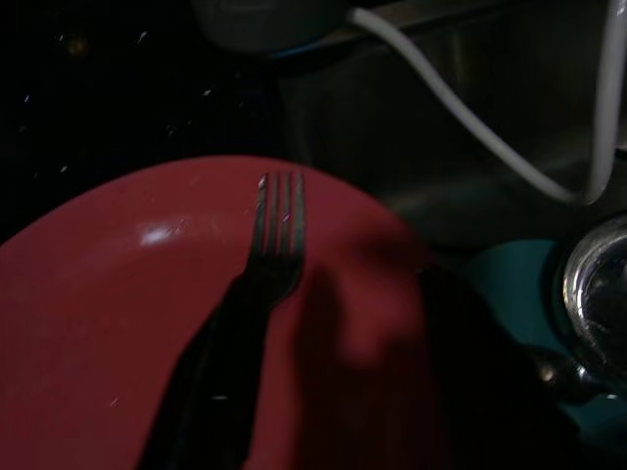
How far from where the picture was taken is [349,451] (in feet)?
0.400

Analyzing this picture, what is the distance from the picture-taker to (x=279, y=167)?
18.1cm

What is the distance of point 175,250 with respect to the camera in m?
0.175

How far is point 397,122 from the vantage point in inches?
12.92

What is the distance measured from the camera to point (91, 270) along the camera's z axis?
17.2 centimetres

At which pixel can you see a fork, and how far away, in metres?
(263,257), 0.159 metres

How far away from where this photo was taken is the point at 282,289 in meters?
0.150

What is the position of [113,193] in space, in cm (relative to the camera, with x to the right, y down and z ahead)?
(-9.3, -1.8, 17.9)

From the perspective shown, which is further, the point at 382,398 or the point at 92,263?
the point at 92,263

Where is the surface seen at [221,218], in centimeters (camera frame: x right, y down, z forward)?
(-4.3, -0.6, 17.5)

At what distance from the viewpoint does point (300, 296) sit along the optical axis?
0.501 feet

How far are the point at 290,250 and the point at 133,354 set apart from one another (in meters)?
0.074

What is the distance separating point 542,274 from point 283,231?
282 mm

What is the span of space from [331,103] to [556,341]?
258 mm

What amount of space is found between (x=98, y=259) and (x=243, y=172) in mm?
74

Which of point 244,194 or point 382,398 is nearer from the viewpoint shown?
point 382,398

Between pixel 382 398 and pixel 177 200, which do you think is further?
pixel 177 200

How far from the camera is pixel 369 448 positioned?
121 mm
